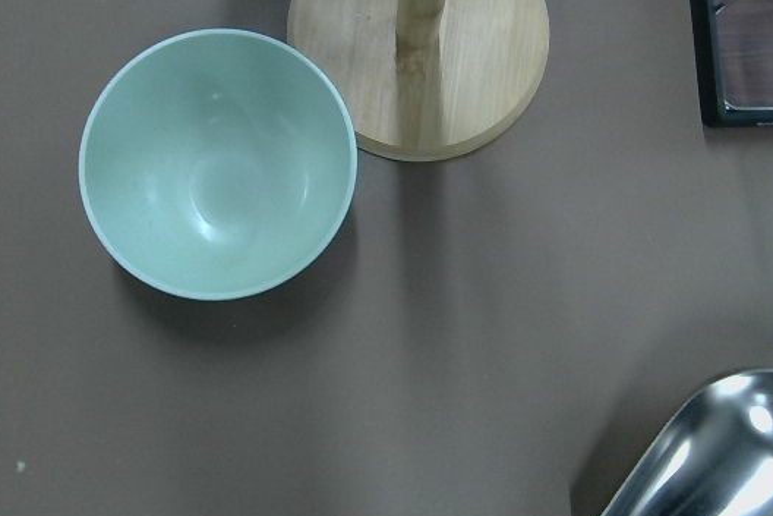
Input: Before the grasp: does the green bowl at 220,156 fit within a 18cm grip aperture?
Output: Yes
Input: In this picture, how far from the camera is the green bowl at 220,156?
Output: 0.377m
